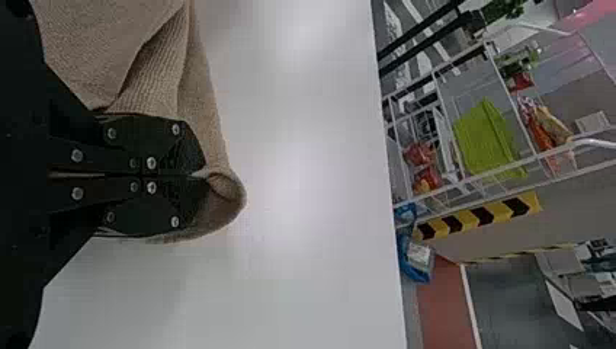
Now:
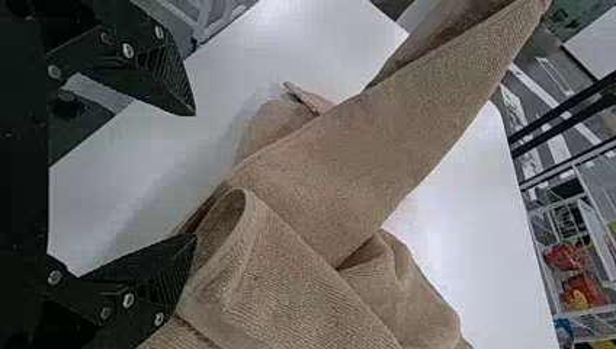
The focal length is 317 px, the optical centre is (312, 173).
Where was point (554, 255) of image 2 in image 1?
[411, 152]
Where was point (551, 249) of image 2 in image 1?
[409, 148]
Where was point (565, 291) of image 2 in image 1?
[416, 181]
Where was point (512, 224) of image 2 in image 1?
[364, 89]
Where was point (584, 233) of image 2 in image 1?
[436, 138]
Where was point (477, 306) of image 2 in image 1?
[315, 152]
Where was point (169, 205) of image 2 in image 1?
out of view
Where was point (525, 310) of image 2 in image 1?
[365, 162]
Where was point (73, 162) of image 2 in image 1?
out of view
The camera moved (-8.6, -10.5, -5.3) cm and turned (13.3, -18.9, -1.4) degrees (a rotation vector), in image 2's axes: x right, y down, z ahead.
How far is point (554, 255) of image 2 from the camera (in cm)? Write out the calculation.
Match in image 1: (411, 152)
Lens distortion: small
With the camera's turn undone = (411, 152) rotated by (-13.3, 18.9, 1.4) degrees = (547, 234)
Disparity in y = 234 - 255 = -21 px
Pixels from centre = 234 - 173 = 61 px
Depth = (focal length * move down - pixels from centre * move ahead) / disparity = (317 * (-10.5) - 61 * (-5.3)) / (-21) = (-3328.5 - (-323.3)) / (-21) = -3005.2 / (-21) = 143.1 cm
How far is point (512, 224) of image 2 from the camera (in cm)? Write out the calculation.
Match in image 1: (364, 89)
Lens distortion: small
With the camera's turn undone = (364, 89) rotated by (-13.3, 18.9, 1.4) degrees = (480, 163)
Disparity in y = 163 - 224 = -61 px
Pixels from centre = 163 - 173 = -10 px
Depth = (focal length * move down - pixels from centre * move ahead) / disparity = (317 * (-10.5) - (-10) * (-5.3)) / (-61) = (-3328.5 - 53) / (-61) = -3381.5 / (-61) = 55.4 cm
